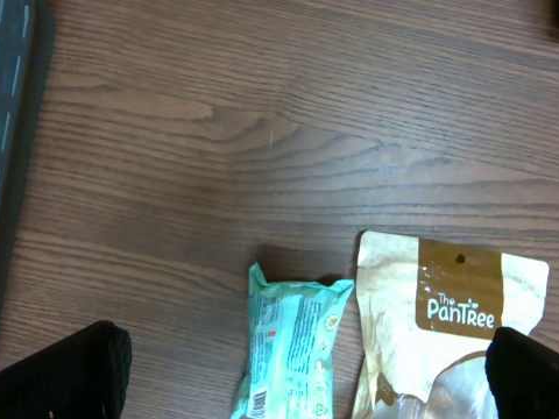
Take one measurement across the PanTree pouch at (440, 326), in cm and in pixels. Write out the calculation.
Physical size ≈ 13.6 cm
Opposite edges: (361, 325), (531, 329)
Size in the image = sqrt((531 - 361)^2 + (329 - 325)^2) = 170 px
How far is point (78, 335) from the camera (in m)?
0.082
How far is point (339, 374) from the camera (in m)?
0.300
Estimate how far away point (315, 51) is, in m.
0.286
